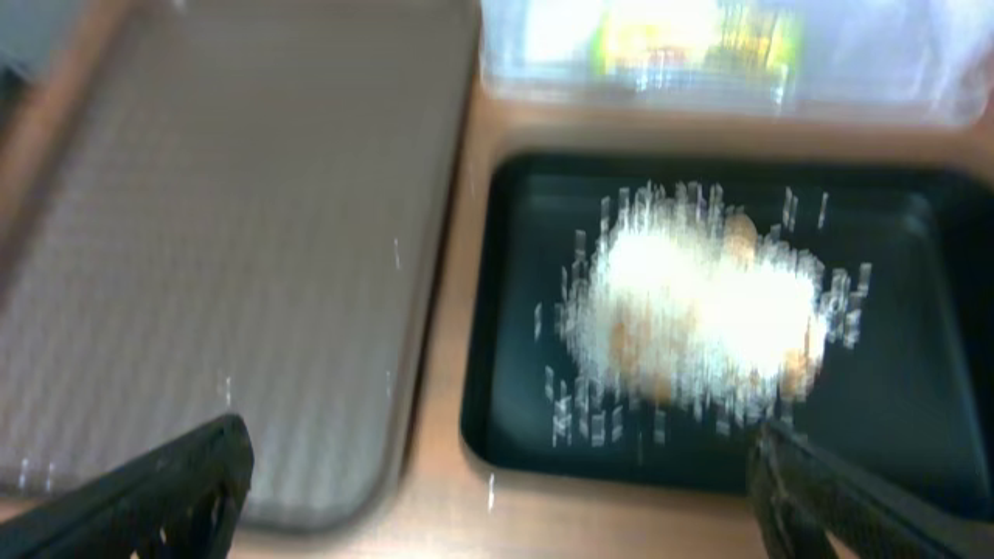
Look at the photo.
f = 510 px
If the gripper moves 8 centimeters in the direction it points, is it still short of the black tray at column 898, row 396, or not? Yep.
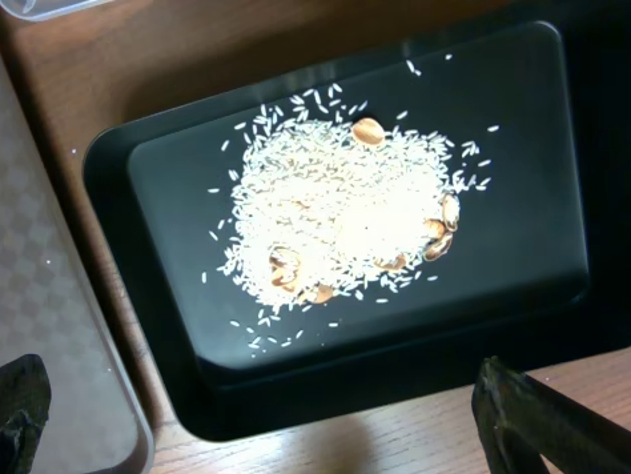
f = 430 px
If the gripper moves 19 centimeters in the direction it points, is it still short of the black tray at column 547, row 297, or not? Nope.
